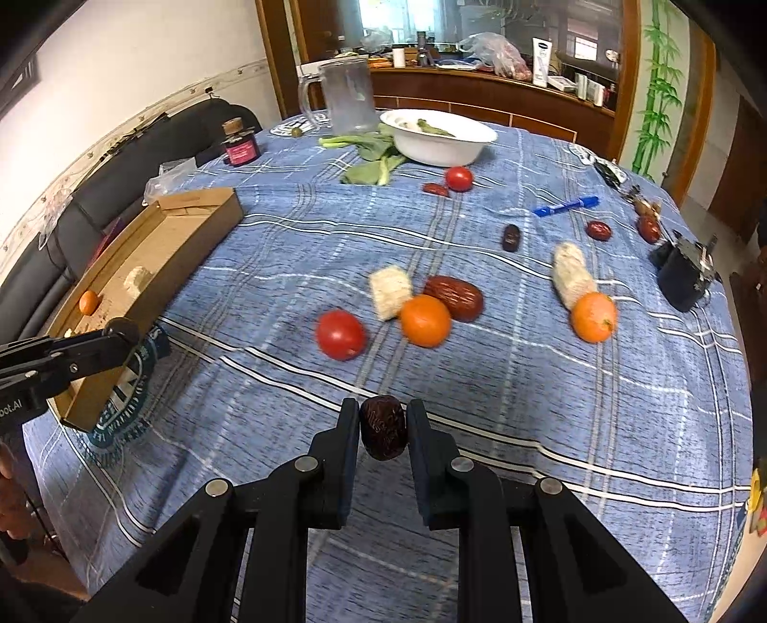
A hand sweeping in sideways from the right side of the frame would come level with which one first, the dark red date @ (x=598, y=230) or the orange @ (x=424, y=317)?

the dark red date

From the camera's view, which side of the dark red date faces away from the orange @ (x=424, y=317), right or left, so a sideways reach there won't hit the orange @ (x=424, y=317)?

right

